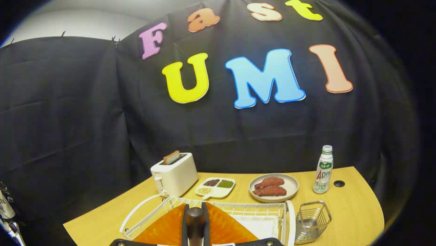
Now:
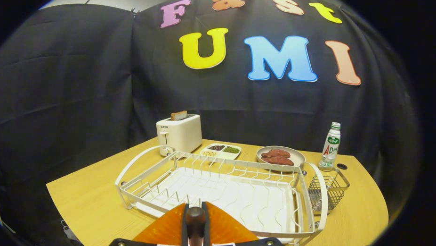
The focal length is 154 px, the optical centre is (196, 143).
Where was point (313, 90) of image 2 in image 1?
[303, 108]
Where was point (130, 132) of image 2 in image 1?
[132, 169]
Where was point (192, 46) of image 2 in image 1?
[175, 79]
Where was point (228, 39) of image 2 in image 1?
[209, 65]
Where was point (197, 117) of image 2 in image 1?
[189, 156]
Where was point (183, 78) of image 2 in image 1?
[172, 114]
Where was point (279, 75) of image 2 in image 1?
[265, 99]
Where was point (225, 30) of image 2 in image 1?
[205, 55]
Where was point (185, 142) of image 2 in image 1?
[180, 184]
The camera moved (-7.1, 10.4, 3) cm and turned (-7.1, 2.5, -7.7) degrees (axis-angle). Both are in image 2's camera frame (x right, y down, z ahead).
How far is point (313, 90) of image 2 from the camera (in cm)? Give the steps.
Same point in image 1: (303, 108)
Lens distortion: too large to triangulate
Estimated depth ≈ 53.7 cm
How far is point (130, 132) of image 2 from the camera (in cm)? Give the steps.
Same point in image 1: (132, 169)
Lens distortion: too large to triangulate
Estimated depth ≈ 105.3 cm
